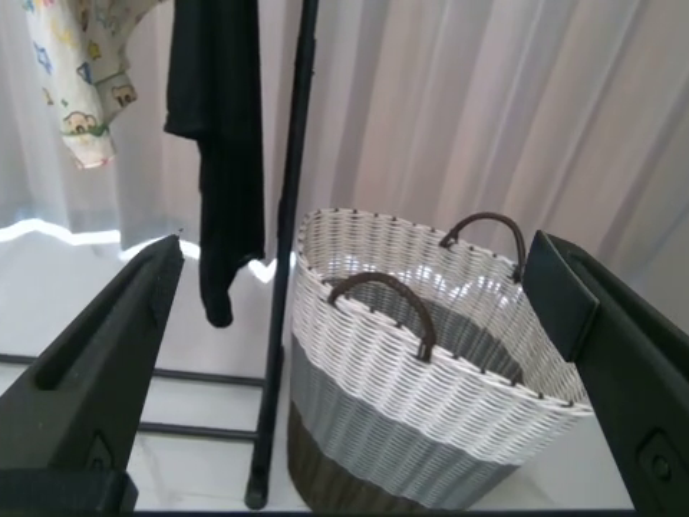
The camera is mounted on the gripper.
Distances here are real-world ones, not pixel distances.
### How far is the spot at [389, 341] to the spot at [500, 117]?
~0.881 m

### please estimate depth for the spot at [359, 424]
~0.668 m

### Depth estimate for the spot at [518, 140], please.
~1.272 m

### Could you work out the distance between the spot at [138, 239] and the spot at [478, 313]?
~1.007 m

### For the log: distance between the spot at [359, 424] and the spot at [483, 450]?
~0.169 m

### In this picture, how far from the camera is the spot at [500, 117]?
~1.236 m

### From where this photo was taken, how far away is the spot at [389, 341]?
~0.581 m

